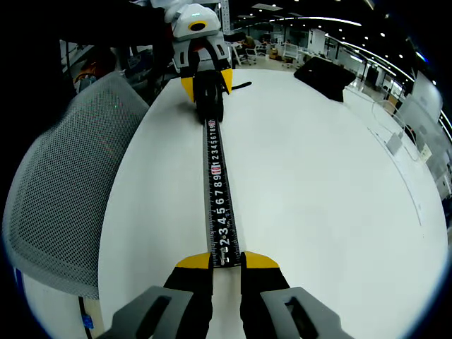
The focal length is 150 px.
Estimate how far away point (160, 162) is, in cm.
19.8
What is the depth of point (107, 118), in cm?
22.2
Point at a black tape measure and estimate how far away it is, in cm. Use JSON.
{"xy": [222, 232], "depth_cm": 12.6}
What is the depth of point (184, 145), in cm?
21.3
